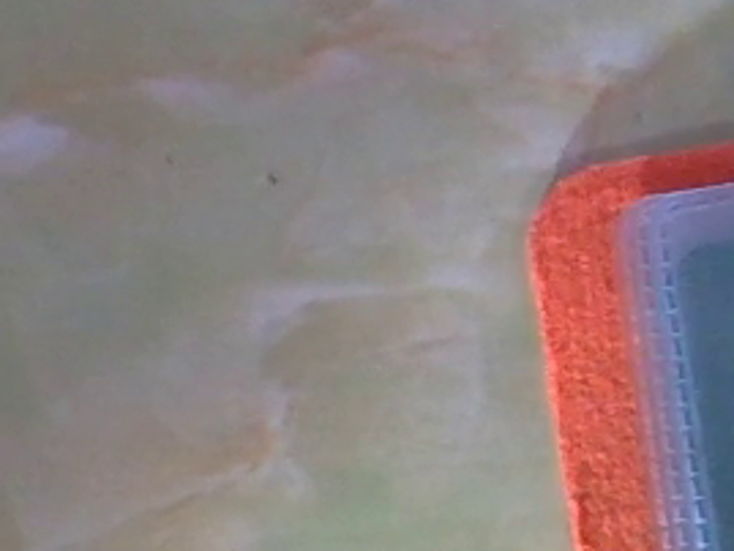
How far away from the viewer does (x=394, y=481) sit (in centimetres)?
10.3

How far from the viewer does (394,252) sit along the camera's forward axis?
0.345 feet

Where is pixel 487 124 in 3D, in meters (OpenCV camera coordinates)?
(0.011, -0.015, 0.108)

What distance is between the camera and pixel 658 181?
10.8cm

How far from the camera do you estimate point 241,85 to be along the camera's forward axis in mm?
104

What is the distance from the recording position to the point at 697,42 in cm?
11.2

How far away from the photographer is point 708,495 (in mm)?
105

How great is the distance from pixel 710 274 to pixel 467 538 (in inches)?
1.32

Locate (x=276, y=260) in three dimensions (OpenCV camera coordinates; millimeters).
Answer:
(-9, -1, 103)

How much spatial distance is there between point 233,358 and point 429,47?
36 millimetres

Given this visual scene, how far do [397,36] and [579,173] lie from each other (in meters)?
0.022

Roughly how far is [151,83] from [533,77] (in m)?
0.037

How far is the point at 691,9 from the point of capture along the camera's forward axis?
11.2 cm

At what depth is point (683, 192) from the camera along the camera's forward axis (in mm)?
106

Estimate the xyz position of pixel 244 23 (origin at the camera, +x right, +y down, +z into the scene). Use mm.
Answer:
(-12, -24, 104)

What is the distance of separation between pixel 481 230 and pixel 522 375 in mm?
14

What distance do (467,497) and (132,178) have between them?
1.75 inches

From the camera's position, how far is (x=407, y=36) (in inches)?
4.21
